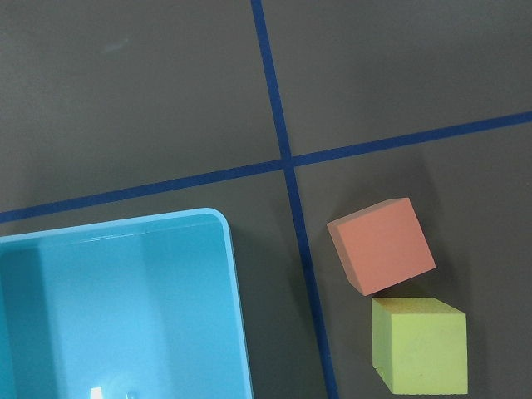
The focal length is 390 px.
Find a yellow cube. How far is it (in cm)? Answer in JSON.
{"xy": [418, 345], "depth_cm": 30.8}
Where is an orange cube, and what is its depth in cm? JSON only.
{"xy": [381, 246], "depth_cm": 31.1}
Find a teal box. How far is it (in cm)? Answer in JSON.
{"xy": [116, 307], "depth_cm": 36.8}
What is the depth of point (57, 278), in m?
0.37
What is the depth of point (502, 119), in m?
0.37
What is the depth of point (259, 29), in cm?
37.4
